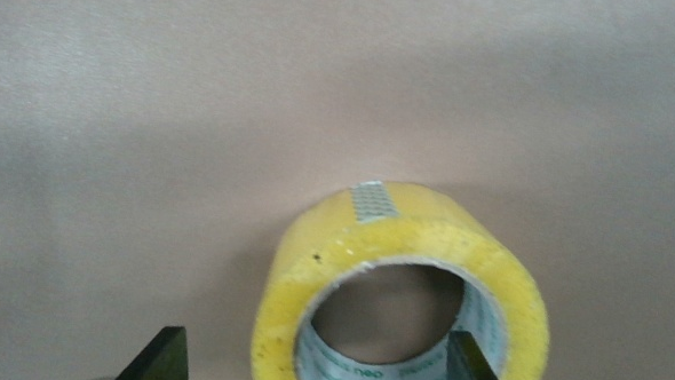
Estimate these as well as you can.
Up or down in the image to point at the tape located at column 319, row 263? Format: JSON Answer: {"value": "up"}
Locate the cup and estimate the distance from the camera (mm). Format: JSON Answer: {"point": null, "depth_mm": null}
